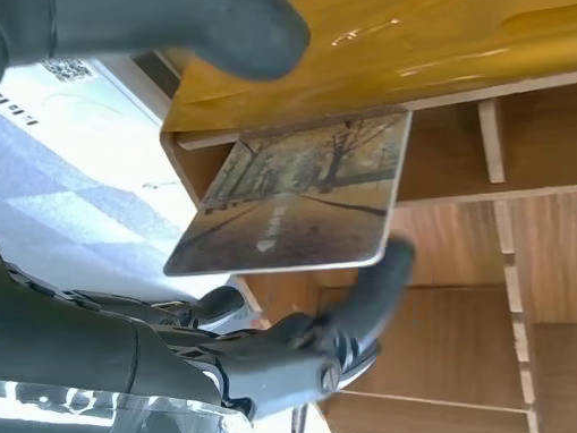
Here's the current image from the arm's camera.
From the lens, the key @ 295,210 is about 11cm away.
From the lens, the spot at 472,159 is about 14cm away.
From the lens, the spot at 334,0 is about 16cm away.
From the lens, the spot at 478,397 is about 19cm away.
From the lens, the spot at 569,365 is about 21cm away.
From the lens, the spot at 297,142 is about 14cm away.
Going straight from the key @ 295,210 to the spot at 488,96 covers 6cm.
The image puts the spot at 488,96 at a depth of 12cm.
